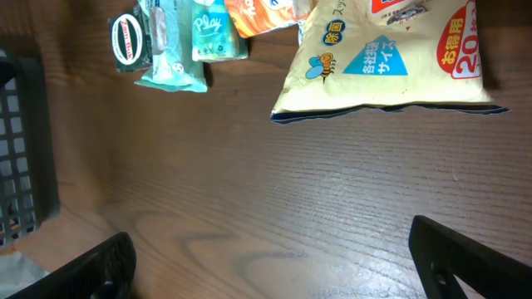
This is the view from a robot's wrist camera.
For pointing straight at the snack bag at pixel column 391, row 61, is the needed shift up or down in the camera frame?
For the fingers to point right at the snack bag at pixel column 391, row 61, the wrist-cam view says move up.
What's the lateral misalignment of the snack bag at pixel column 391, row 61 relative to the jaws?
Compared with the fingertips, the snack bag at pixel column 391, row 61 sits off to the side by 67 mm to the right.
Does the TCP fall short of the snack bag at pixel column 391, row 61 after 49 mm along its heading?
Yes.
